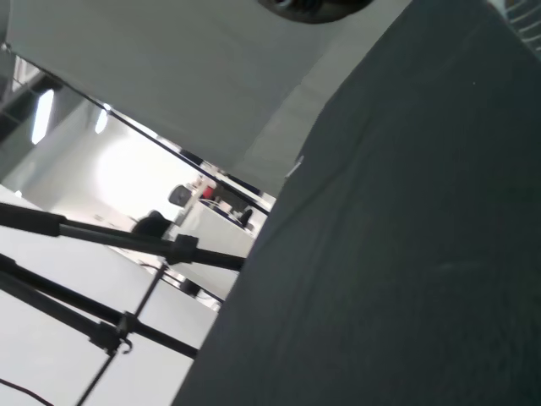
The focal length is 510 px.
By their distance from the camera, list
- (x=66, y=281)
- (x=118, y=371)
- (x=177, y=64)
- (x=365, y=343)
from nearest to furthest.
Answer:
1. (x=365, y=343)
2. (x=177, y=64)
3. (x=118, y=371)
4. (x=66, y=281)

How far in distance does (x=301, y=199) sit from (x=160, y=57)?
131.0 cm

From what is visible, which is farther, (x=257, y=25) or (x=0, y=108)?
(x=0, y=108)

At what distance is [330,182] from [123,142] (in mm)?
7504

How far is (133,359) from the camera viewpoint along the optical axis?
2.114m

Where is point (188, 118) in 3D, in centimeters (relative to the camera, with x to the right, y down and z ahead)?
(-30.7, -31.2, 189.4)

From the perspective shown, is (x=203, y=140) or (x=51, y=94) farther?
(x=51, y=94)

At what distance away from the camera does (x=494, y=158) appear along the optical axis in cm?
24.0

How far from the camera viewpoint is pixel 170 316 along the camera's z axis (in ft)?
8.383

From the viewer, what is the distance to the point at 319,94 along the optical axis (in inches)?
63.12

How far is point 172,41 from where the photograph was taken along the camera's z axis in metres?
1.648

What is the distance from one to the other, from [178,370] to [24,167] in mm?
6080

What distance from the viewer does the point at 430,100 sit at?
0.372 metres

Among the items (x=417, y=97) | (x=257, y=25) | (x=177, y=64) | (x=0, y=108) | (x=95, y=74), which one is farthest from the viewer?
(x=0, y=108)

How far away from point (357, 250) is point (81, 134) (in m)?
7.835

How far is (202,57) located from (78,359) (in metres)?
1.207

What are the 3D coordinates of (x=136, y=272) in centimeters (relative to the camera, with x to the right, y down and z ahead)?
(-66.6, 33.7, 253.2)

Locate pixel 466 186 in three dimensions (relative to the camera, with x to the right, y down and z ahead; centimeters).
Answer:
(9.2, -0.8, 24.9)

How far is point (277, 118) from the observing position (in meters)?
1.733

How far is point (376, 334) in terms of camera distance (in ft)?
0.788

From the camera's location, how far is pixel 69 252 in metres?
2.412

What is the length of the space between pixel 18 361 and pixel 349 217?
1868mm
